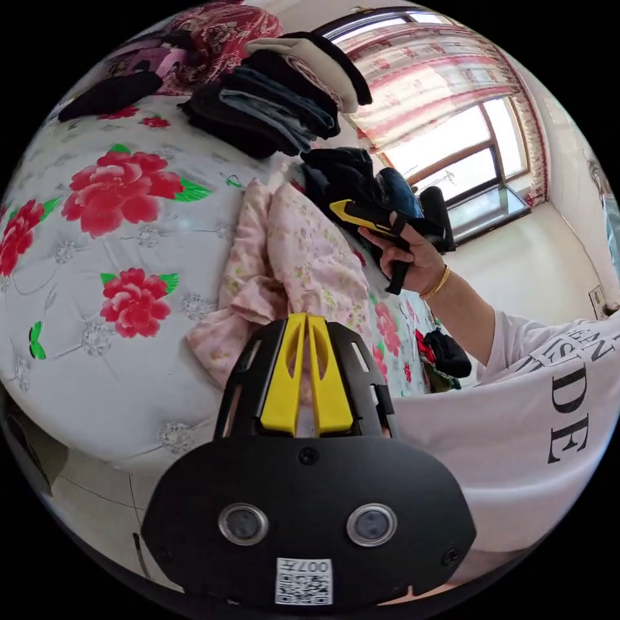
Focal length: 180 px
- which is deeper the point at [236, 337] or the point at [359, 247]
Format: JSON
- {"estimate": "point at [359, 247]"}
- Nearer to camera: the point at [380, 351], or the point at [207, 372]? Format: JSON
- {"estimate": "point at [207, 372]"}
- distance camera the point at [183, 338]
(in millimeters) Format: JSON
- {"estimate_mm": 175}
- What's the as-the-crow-flies distance from the point at [380, 351] to the point at [183, 338]? (in millimeters) Format: JSON
- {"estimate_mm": 518}
